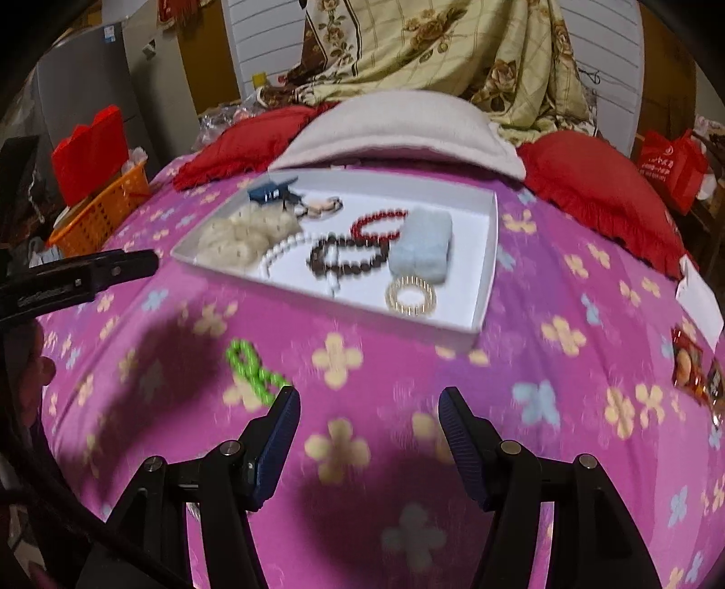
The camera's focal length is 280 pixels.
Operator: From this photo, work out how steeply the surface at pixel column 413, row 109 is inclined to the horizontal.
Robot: approximately 18 degrees
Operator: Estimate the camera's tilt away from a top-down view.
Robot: approximately 43 degrees
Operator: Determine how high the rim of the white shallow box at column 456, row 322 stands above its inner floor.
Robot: approximately 2.9 centimeters
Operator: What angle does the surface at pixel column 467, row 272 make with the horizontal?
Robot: approximately 0 degrees
